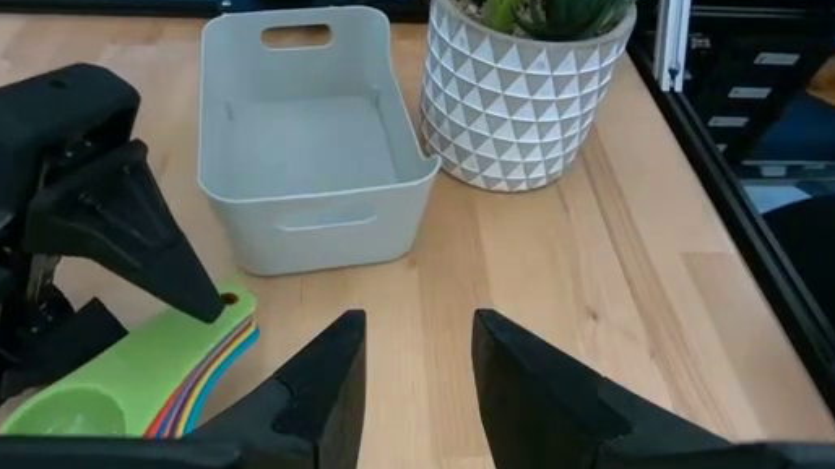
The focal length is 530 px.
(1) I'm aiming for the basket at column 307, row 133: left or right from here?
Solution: Left.
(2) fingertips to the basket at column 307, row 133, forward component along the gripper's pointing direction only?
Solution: About 338 mm.
